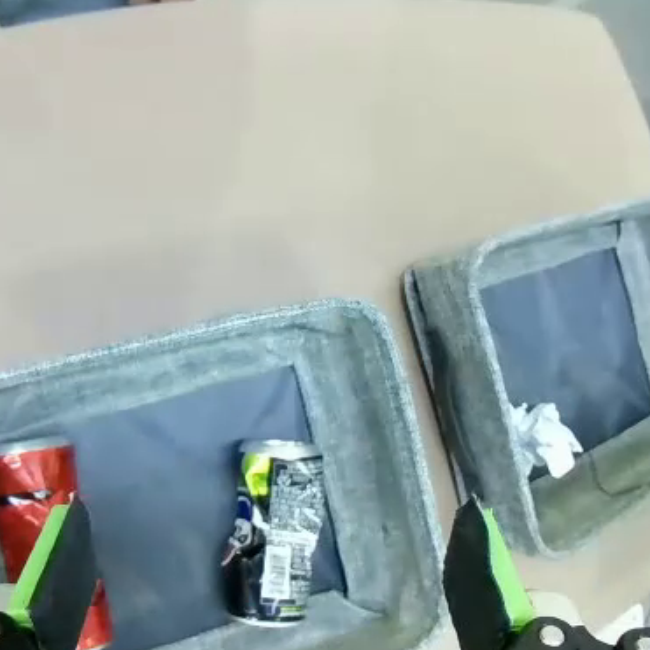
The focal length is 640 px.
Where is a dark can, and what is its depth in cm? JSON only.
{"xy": [279, 498], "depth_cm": 36.2}
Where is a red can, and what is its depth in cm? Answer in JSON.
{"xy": [30, 472], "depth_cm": 33.3}
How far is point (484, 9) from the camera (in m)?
0.462
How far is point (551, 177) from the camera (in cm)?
45.6
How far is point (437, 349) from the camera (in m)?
0.403
